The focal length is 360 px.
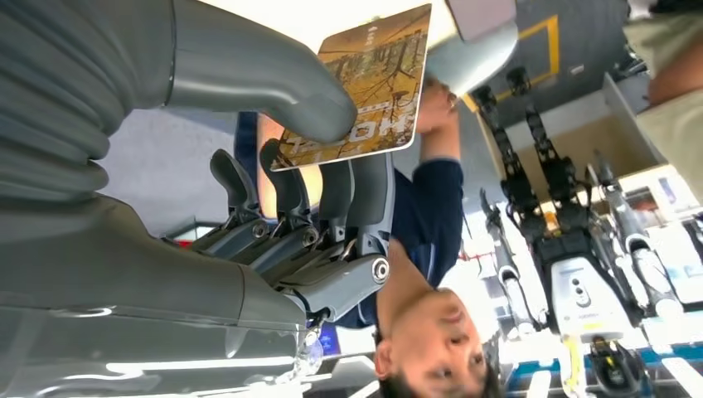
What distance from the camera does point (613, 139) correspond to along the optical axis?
10.971 feet

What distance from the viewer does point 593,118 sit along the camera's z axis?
346.2 centimetres

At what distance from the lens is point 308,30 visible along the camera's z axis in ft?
1.263

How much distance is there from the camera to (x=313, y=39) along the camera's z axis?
39.8 cm

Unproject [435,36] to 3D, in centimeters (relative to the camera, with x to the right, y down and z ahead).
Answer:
(10.6, -20.7, 44.1)

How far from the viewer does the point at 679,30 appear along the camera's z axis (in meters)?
0.662

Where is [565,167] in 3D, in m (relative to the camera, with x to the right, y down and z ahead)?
(1.267, -0.210, 2.088)

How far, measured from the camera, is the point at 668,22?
669 millimetres

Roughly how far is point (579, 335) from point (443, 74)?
55.44 inches

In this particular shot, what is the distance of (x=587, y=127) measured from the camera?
3.474m

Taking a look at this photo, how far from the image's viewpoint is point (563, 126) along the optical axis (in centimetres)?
358.0
